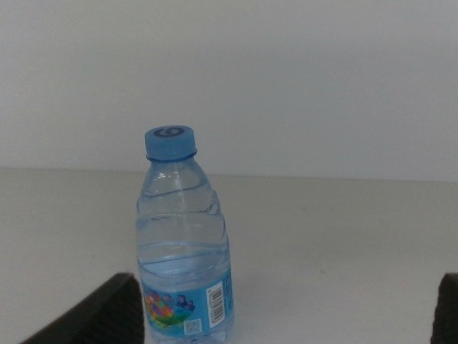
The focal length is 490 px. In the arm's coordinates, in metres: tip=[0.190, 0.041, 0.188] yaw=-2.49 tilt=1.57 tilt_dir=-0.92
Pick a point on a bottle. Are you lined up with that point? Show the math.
Bottle: at (180, 222)
Spot straight below the gripper: below the picture
Gap right in the picture ≈ -0.062 m
Gap up in the picture ≈ 0.189 m
Picture right, in the arm's axes = (cos(yaw), sin(yaw)) = (cos(-2.49), sin(-2.49)) = (-0.795, -0.606)
Picture up, in the arm's axes = (-sin(yaw), cos(yaw)) = (0.606, -0.795)
Move = gap right × picture right + gap up × picture up = -0.062 × (-0.795, -0.606) + 0.189 × (0.606, -0.795) = (0.164, -0.113) m
New position = tip + move = (0.190, 0.041) + (0.164, -0.113) = (0.354, -0.072) m
Length of the move = √(0.164² + (-0.113)²) = 0.199 m
Lined up (within 0.02 m)? 0.199 ≥ 0.02, so no
